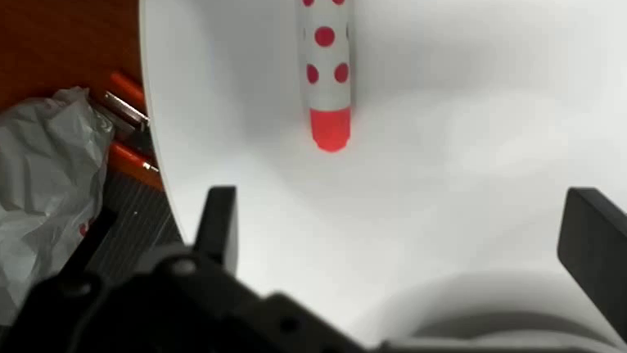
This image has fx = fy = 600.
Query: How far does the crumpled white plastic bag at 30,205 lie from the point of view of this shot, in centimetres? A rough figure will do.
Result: About 87 cm.
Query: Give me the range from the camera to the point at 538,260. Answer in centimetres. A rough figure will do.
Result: About 29 cm.
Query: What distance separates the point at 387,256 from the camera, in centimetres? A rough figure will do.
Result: About 29 cm.
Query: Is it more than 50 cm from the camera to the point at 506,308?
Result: No.
